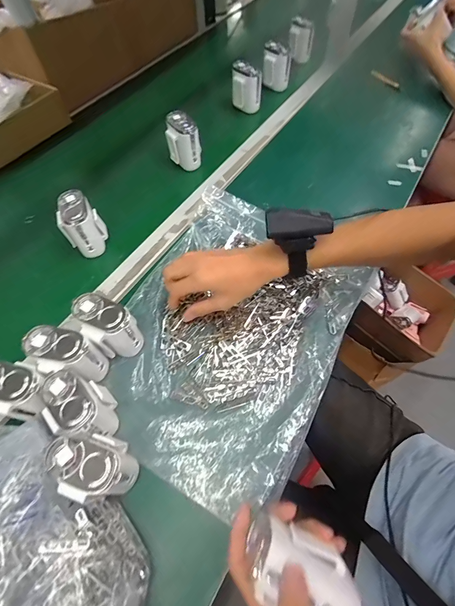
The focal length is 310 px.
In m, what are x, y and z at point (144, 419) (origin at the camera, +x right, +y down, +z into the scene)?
(-0.098, 0.138, 0.369)

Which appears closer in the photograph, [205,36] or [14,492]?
[14,492]

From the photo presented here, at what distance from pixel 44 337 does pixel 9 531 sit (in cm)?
18.3

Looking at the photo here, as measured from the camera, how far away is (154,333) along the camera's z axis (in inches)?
16.67

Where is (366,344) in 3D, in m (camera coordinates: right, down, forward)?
(0.421, 0.128, 0.943)

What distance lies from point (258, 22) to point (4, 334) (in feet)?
4.898

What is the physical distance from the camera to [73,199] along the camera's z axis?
0.468 metres

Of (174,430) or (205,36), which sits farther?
(205,36)

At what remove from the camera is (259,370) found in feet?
1.307

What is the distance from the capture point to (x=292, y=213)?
330mm

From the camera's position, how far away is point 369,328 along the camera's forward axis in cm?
91.3

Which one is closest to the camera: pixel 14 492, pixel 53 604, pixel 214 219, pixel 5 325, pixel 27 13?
pixel 53 604

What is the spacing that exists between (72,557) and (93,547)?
1.8 cm

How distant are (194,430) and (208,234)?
29.0cm

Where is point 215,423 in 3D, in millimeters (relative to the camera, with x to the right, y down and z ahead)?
(-14, 142, 365)

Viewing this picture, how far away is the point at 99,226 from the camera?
19.42 inches

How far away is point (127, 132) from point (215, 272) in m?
0.637

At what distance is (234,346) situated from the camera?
1.360ft

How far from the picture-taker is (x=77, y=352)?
1.116ft

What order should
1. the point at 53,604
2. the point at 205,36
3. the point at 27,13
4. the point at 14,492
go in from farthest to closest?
the point at 205,36
the point at 27,13
the point at 14,492
the point at 53,604

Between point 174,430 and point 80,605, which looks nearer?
point 80,605

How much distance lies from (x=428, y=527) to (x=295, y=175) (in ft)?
2.543

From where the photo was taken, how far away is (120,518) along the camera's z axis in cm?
31.1
